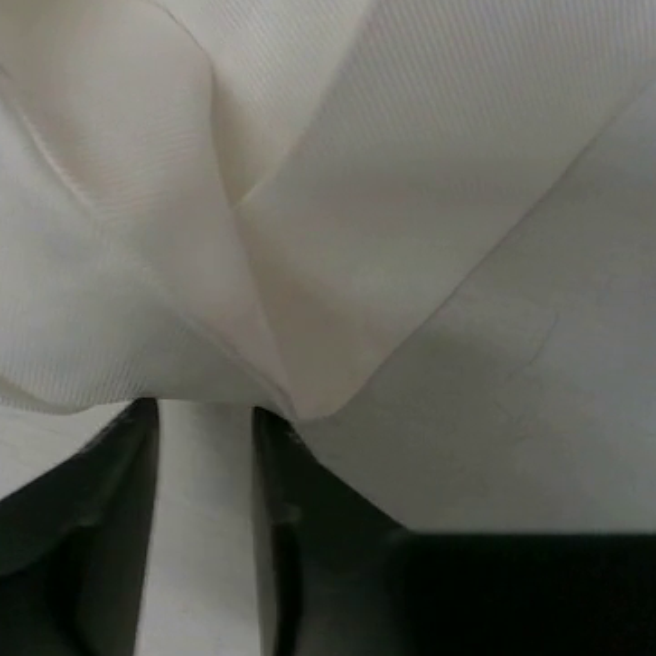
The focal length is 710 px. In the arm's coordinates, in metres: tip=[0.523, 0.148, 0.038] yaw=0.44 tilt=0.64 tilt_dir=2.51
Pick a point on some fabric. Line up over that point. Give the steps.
Fabric: at (46, 152)
Spot straight below the gripper: (228, 395)
Error right in the image ~ -0.013 m
Error up in the image ~ 0.057 m
Image right, in the arm's axes = (cos(yaw), sin(yaw)) = (cos(0.44), sin(0.44)) = (0.905, 0.426)
Image up, in the arm's axes = (-sin(yaw), cos(yaw)) = (-0.426, 0.905)
Move = error right * image right + error up * image up = -0.013 * (0.905, 0.426) + 0.057 * (-0.426, 0.905) = (-0.036, 0.046) m
Target = tip + move = (0.523, 0.148) + (-0.036, 0.046) = (0.487, 0.194) m
Length of the move = sqrt((-0.036)**2 + 0.046**2) = 0.058 m
Lined up to begin with (within 0.02 m)? 0.058 >= 0.02, so no
